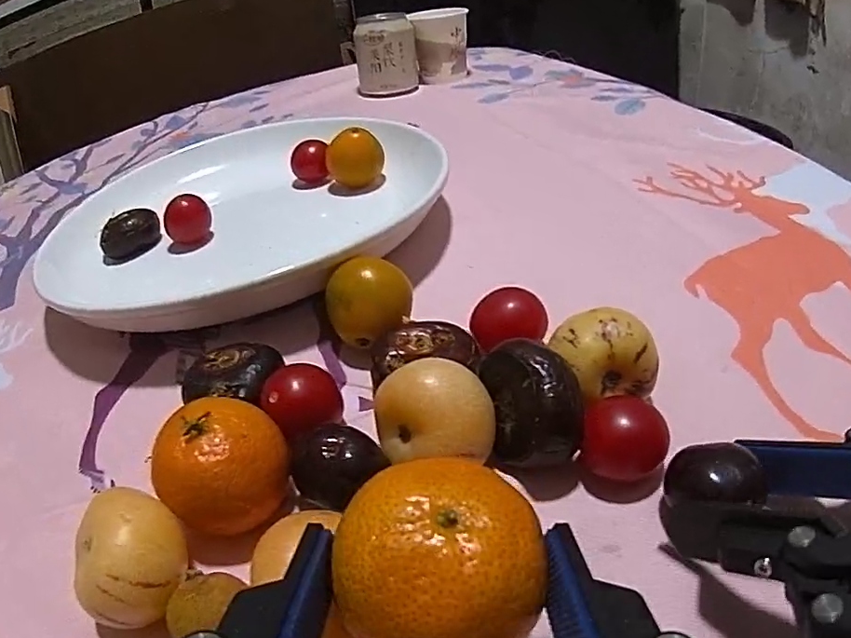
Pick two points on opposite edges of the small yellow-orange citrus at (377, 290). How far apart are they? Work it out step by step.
Actual span ≈ 3.7 cm
Edge pixels: (329, 323), (404, 273)
Span in the image = √((404 - 329)² + (323 - 273)²) = 90 px
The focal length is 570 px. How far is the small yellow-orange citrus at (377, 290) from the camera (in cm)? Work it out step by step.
Depth = focal length × actual span / span in the image = 570 × 3.7 / 90 = 23.4 cm
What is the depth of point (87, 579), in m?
0.135
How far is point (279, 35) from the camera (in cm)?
115.0
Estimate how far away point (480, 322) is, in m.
0.225
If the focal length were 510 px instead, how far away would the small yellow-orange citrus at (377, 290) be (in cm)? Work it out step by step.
Depth = focal length × actual span / span in the image = 510 × 3.7 / 90 = 21.0 cm
